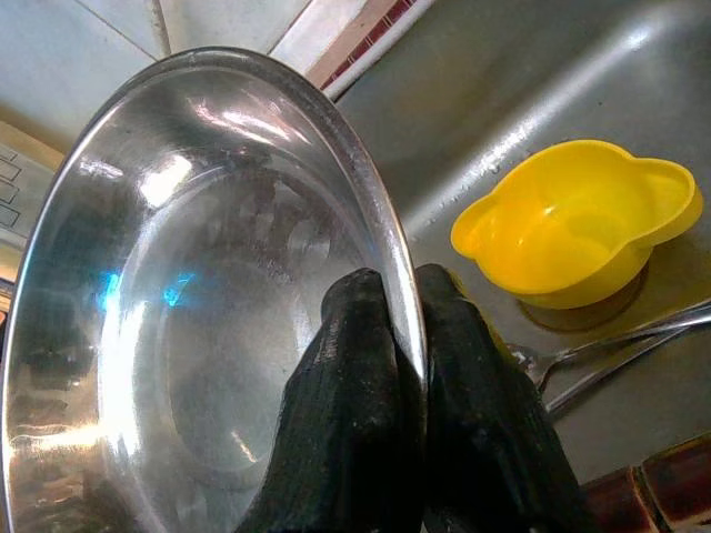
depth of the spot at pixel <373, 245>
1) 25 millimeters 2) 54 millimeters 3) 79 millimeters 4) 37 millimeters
3
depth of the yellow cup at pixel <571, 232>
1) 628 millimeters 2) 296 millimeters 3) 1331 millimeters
2
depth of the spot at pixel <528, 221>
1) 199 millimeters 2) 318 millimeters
2
